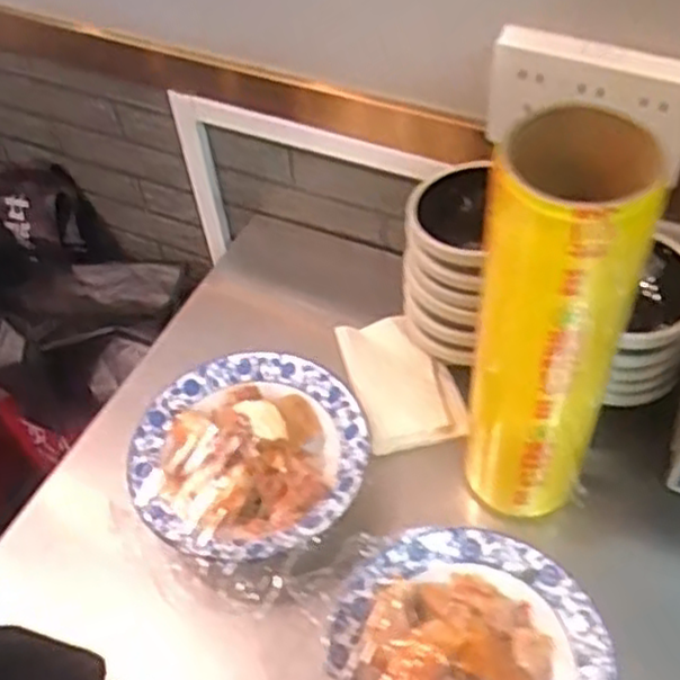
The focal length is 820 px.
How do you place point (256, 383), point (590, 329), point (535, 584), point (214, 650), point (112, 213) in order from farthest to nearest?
point (112, 213) > point (256, 383) > point (214, 650) > point (535, 584) > point (590, 329)

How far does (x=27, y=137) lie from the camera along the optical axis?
2.933 feet

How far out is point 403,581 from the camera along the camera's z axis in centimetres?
53.7

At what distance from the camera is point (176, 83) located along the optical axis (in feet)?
2.375

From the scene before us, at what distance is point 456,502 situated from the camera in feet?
2.173

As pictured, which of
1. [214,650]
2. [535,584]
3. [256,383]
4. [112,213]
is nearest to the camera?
[535,584]

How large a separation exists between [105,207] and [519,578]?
635 millimetres

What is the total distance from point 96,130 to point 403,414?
45.5 centimetres

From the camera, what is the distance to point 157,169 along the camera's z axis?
2.764 feet

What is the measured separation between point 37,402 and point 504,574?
1.921 feet

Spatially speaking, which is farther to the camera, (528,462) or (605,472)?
(605,472)

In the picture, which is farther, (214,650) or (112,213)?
(112,213)

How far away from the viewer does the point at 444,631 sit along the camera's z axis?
0.496m

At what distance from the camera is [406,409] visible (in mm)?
647

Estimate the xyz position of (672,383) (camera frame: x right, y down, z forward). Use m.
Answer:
(0.244, 0.032, 0.591)

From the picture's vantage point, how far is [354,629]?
516 mm

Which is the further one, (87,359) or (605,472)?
(87,359)

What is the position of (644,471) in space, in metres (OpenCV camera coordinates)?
(0.243, 0.105, 0.645)

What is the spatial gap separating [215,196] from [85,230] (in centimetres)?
23.4

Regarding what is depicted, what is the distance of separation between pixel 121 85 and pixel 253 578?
1.567 ft

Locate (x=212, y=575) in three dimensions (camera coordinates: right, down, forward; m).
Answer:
(-0.084, 0.156, 0.549)

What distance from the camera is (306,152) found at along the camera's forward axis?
720 mm

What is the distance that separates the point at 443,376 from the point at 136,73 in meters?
0.388
